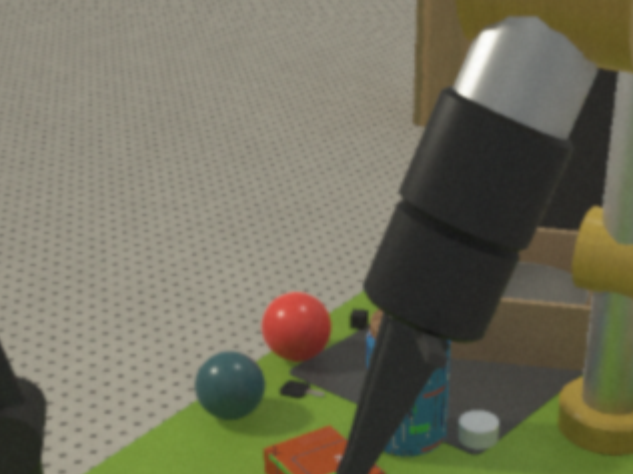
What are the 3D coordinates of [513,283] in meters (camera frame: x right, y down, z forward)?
(0.232, 0.053, 1.382)

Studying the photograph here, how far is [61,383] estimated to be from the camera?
8.433ft

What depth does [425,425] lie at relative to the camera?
3.547 feet

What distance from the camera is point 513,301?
1.225 metres

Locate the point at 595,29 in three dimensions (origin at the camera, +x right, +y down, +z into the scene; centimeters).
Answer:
(12.4, -9.3, 52.4)

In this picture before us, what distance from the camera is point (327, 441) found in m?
1.082

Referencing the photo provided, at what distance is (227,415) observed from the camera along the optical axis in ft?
3.741

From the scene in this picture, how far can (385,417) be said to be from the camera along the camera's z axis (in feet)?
1.957

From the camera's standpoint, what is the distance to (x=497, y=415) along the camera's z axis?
1.162 metres

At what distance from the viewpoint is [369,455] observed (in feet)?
1.982

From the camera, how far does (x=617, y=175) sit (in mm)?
1011
